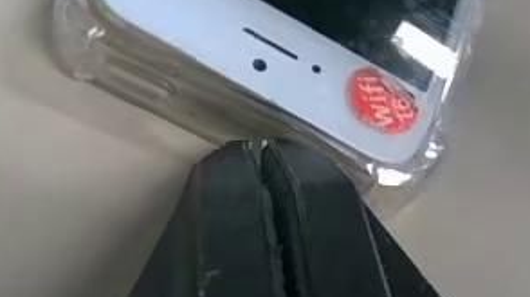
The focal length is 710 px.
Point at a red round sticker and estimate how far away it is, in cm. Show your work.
Pixel: (383, 103)
Edges: (350, 81), (412, 125)
Span in pixels = sqrt((412 - 350)^2 + (125 - 81)^2) = 76 px
Real span: about 1.1 cm
Depth = focal length * real span / span in pixels = 710 * 1.1 / 76 = 10.3 cm
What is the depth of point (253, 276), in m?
0.067
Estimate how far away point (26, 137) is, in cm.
9.6
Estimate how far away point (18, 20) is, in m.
0.105
